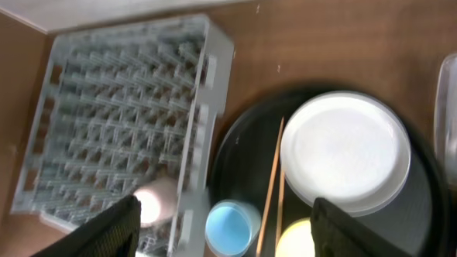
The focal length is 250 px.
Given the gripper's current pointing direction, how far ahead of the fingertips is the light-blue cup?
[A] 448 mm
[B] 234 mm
B
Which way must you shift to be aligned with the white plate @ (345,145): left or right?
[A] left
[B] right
B
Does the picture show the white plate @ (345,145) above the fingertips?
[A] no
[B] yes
B
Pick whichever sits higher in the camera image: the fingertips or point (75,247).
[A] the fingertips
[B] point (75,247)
A
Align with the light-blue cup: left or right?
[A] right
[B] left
A
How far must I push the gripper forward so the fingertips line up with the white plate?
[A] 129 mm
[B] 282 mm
B
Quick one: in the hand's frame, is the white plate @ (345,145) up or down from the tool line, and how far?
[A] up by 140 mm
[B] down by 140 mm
B
